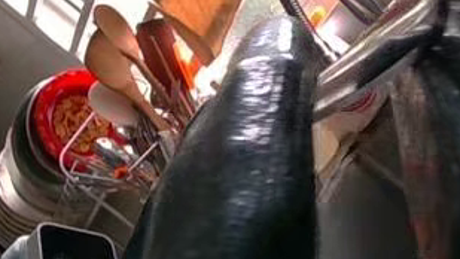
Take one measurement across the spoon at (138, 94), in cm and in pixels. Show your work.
Physical size ≈ 16.1 cm
Edge pixels: (88, 44), (170, 126)
Size in pixels = √((170 − 88)² + (126 − 44)²) = 116 px
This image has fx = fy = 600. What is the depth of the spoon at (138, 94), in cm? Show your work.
Depth = focal length × physical size / size in pixels = 600 × 16.1 / 116 = 83.3 cm
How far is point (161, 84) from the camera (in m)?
0.864
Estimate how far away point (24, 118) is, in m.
0.836
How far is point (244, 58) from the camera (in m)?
0.078
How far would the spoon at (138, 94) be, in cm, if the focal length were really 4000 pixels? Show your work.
Depth = focal length × physical size / size in pixels = 4000 × 16.1 / 116 = 555.2 cm
